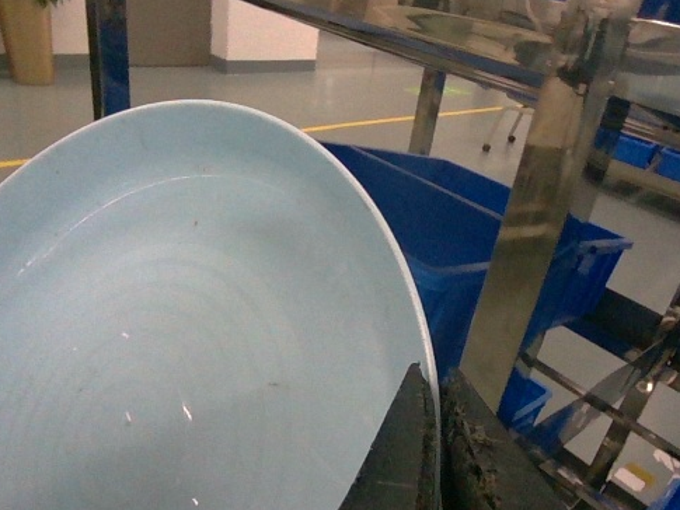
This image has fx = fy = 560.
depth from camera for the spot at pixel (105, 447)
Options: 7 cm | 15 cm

15 cm

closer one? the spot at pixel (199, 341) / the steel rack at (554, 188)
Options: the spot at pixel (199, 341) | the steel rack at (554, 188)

the spot at pixel (199, 341)

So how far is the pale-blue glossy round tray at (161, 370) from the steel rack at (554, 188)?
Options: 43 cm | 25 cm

25 cm

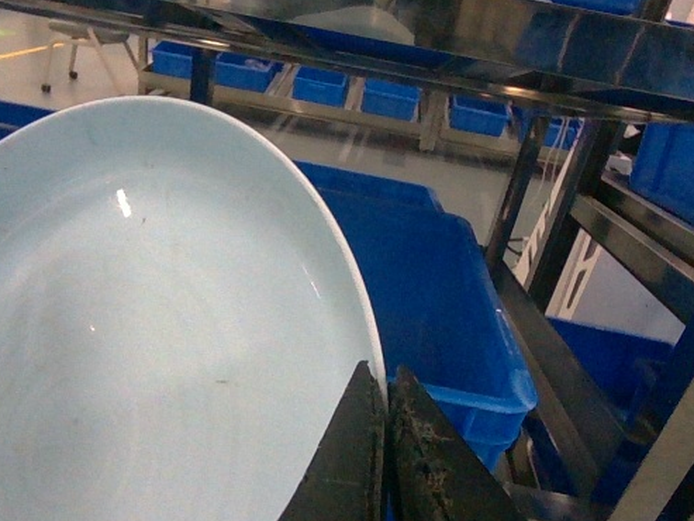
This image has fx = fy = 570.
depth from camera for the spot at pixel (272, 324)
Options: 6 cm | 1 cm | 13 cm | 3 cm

13 cm

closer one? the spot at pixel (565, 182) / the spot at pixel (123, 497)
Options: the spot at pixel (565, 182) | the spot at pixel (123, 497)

the spot at pixel (123, 497)

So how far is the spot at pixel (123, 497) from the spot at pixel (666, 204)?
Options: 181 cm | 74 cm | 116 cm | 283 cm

116 cm

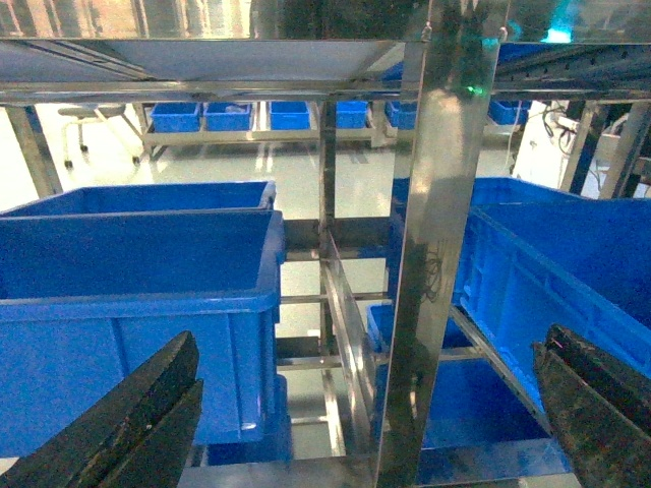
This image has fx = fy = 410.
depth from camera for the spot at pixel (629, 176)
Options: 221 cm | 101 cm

101 cm

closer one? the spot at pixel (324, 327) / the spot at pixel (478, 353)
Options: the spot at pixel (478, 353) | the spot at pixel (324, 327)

the spot at pixel (478, 353)

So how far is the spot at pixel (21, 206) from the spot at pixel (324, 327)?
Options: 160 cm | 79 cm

79 cm

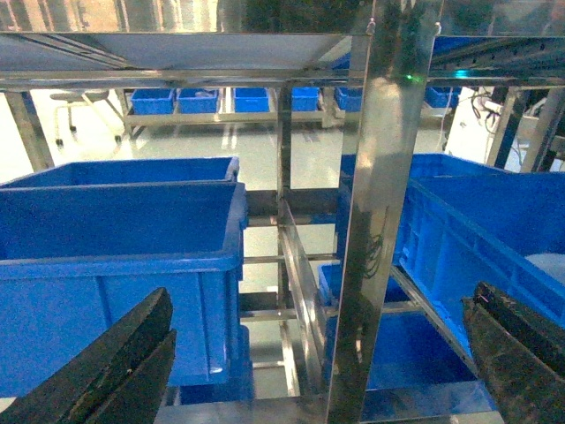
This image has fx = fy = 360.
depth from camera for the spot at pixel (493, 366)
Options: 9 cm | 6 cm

9 cm

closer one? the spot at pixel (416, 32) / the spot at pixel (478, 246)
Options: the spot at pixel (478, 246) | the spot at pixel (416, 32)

the spot at pixel (416, 32)

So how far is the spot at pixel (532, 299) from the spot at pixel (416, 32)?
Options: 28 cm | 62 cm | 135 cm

28 cm

